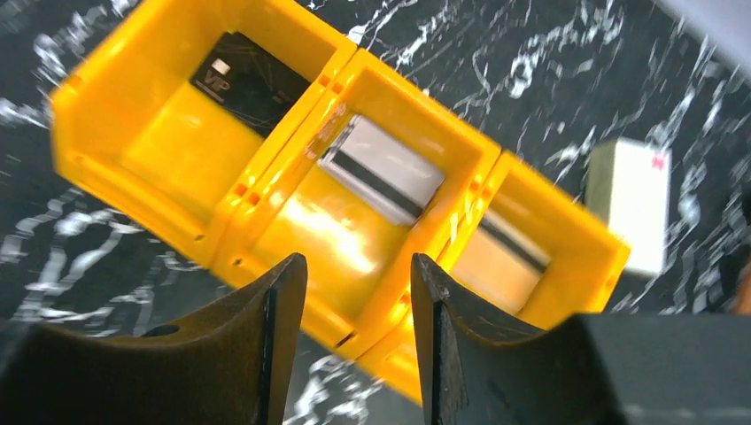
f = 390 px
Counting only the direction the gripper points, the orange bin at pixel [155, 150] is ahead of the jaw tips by 14.9 cm.
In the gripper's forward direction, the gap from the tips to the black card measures 20.3 cm.
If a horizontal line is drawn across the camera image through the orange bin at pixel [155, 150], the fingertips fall below it.
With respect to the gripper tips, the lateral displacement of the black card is 9.5 cm left.
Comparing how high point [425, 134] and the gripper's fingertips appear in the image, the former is higher.
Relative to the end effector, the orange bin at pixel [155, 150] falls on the left.
